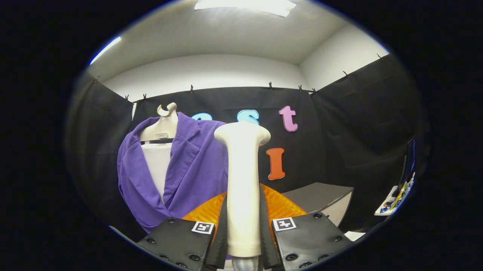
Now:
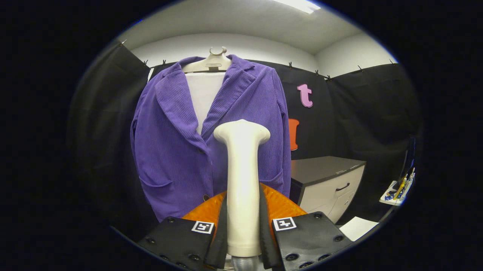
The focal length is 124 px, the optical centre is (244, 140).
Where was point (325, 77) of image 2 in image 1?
[310, 91]
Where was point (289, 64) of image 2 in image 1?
[269, 84]
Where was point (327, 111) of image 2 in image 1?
[315, 131]
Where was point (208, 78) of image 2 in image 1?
[159, 152]
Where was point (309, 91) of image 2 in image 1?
[293, 112]
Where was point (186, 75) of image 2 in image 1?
[143, 148]
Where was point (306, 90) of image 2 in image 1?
[290, 112]
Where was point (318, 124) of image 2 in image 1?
[305, 147]
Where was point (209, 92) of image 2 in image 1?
[162, 168]
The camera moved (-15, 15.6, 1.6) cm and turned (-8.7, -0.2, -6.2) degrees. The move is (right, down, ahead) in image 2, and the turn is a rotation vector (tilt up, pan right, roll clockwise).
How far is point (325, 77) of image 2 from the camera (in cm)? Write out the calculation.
Same point in image 1: (310, 91)
Lens distortion: too large to triangulate
Depth by eye ≈ 113.2 cm
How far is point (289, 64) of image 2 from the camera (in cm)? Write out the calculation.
Same point in image 1: (269, 84)
Lens distortion: too large to triangulate
Depth by eye ≈ 105.3 cm
